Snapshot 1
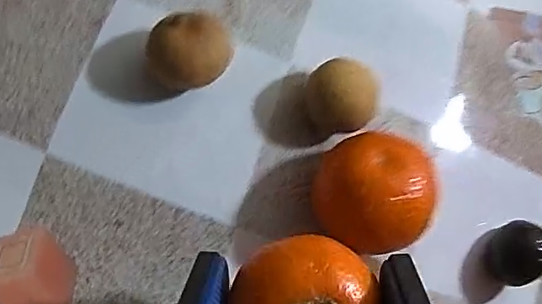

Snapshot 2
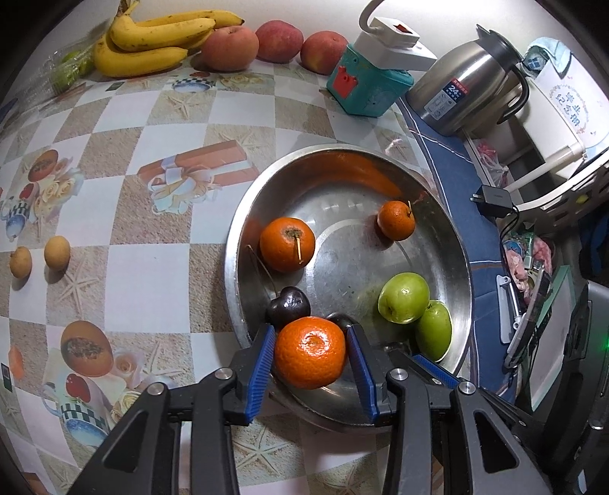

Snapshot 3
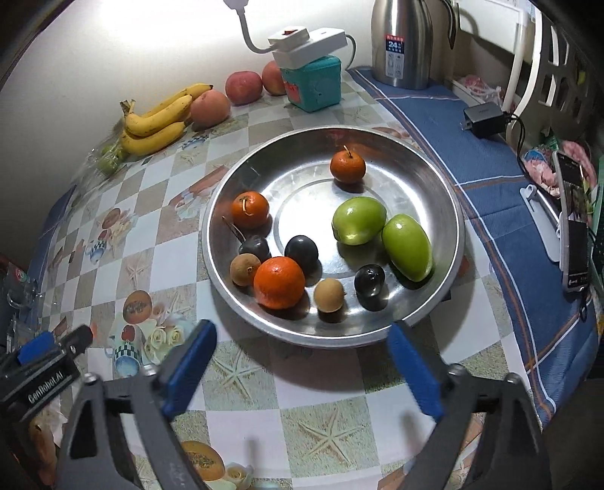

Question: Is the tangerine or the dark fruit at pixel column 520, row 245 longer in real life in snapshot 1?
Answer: the tangerine

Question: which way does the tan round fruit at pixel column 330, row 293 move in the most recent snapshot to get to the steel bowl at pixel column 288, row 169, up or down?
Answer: up

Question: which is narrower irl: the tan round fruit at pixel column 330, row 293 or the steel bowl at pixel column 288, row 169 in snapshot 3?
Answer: the tan round fruit

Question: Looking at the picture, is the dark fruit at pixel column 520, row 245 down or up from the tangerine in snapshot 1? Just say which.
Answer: down

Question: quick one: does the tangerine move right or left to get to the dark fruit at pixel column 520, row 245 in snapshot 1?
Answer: right

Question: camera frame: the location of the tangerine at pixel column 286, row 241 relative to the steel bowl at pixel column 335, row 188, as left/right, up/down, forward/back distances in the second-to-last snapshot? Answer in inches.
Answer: left by 1.5 inches, down by 2.2 inches, back by 2.3 inches

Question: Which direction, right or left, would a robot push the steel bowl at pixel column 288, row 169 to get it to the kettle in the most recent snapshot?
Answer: right

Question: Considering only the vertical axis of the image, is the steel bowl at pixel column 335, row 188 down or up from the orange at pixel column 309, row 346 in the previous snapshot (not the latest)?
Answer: up

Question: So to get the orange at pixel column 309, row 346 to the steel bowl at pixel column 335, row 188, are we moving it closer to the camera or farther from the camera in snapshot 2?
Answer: farther

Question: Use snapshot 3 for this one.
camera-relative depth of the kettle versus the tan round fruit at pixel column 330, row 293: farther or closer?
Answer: farther

